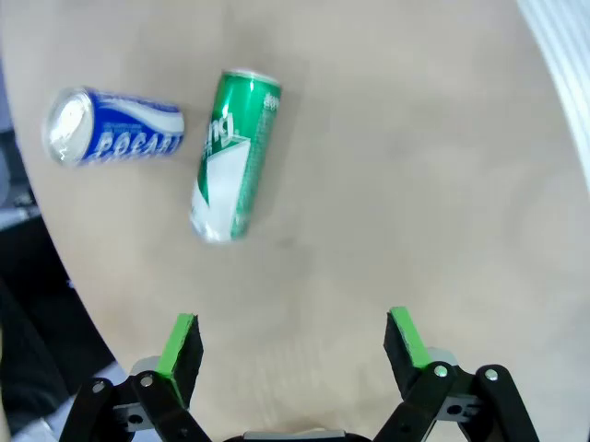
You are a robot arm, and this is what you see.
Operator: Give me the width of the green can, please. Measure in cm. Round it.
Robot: 5 cm
